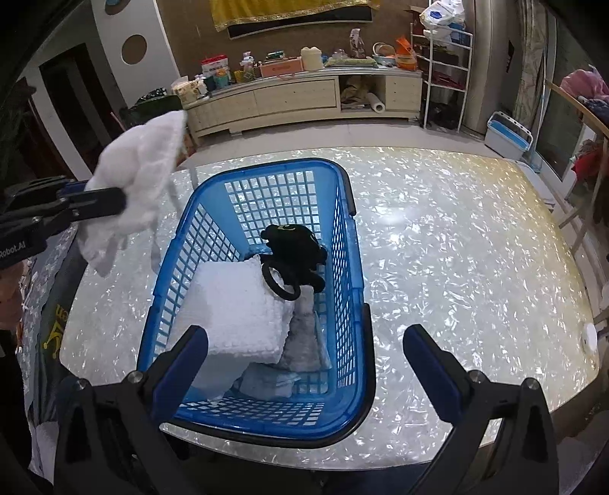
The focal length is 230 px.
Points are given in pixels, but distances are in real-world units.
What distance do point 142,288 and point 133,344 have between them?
10.7 cm

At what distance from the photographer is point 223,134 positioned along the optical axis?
5.310 feet

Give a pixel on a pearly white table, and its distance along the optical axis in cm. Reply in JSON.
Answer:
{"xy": [457, 267], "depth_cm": 29.5}

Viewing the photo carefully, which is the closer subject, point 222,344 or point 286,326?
point 222,344

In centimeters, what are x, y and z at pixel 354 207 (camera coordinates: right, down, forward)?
(4.3, -4.7, 20.4)

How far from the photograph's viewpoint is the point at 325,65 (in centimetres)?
112.3

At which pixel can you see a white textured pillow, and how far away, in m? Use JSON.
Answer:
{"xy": [236, 312], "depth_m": 0.195}

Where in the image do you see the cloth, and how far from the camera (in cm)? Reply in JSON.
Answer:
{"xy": [137, 179], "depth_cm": 11.0}

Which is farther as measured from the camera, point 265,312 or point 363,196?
point 363,196

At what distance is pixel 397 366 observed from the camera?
23.9 cm

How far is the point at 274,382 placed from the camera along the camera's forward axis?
0.738 ft

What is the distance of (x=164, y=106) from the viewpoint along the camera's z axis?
1.06 m

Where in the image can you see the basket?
[343, 236]

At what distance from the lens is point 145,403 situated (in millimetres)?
52

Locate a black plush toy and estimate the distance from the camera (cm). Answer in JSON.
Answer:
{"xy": [293, 255], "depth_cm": 28.0}

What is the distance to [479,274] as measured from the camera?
0.28 m

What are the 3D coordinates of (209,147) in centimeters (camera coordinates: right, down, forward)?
(-74.6, -86.0, 153.1)

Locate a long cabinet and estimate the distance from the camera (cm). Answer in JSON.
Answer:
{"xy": [297, 99], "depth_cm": 131.2}

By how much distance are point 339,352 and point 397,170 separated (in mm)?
372

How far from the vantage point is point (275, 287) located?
212mm

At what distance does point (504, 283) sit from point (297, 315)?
319 mm

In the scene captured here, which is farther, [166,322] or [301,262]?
[301,262]

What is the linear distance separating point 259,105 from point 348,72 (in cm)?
64.3
